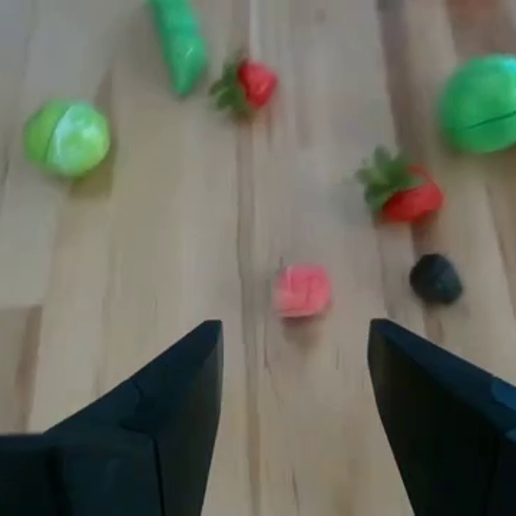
Operator: From the camera's view, compared with the strawberry at <403, 194>, is the small pink berry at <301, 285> right or left? Format: JSON
Robot: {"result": "left"}
Operator: To get the strawberry at <403, 194> onto the small pink berry, is the required image direction down or up? Format: JSON
Robot: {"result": "down"}
Operator: Is the small pink berry too wide to fit in a gripper that opens to 0.01 m? Format: JSON
Robot: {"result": true}
